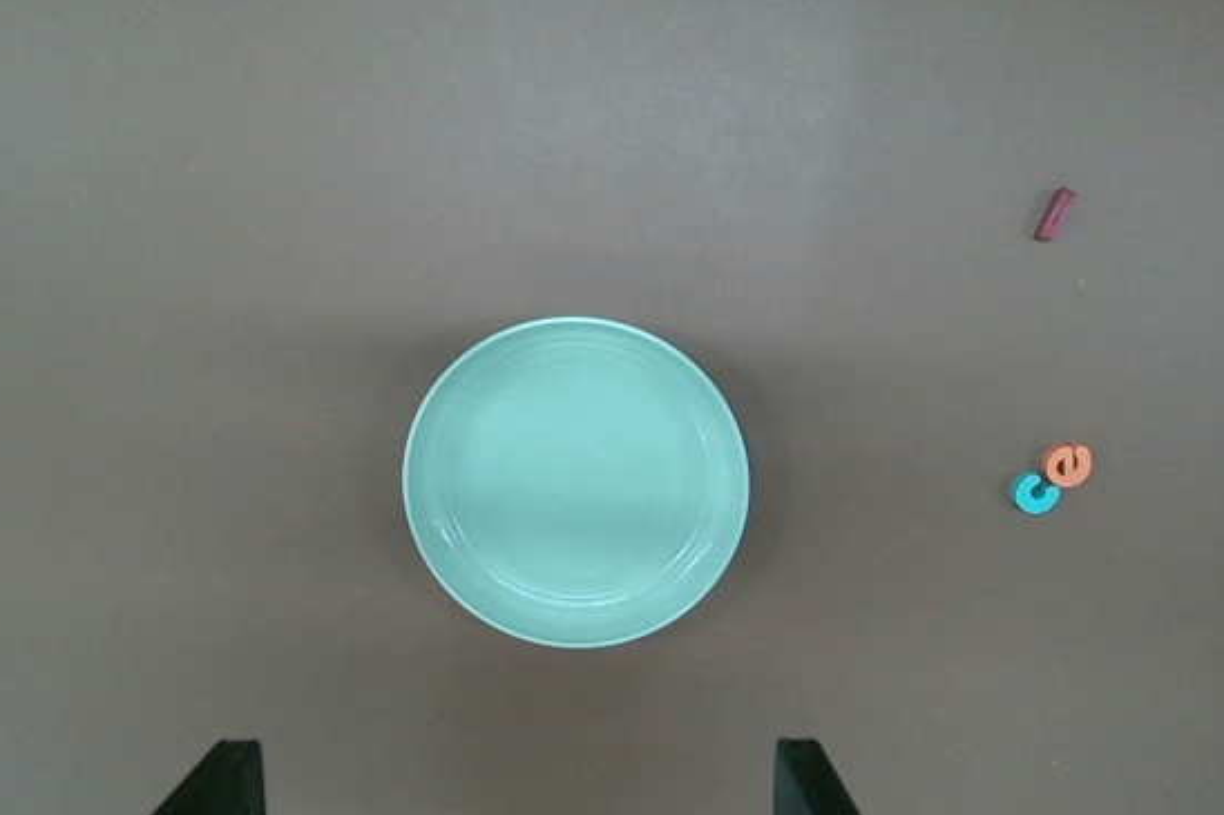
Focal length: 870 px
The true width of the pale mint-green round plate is 7.8 inches.
